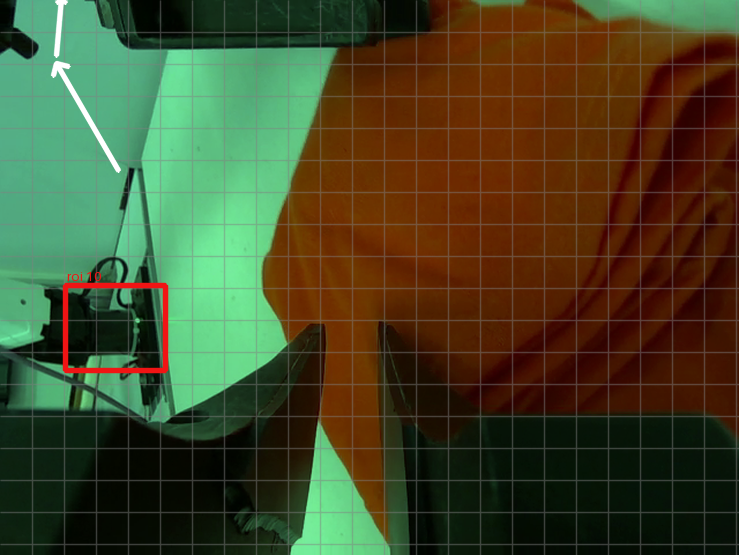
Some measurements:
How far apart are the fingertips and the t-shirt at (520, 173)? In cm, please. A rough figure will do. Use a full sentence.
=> The Euclidean distance from the gripper fingertips to the t-shirt at (520, 173) is 7 centimeters.
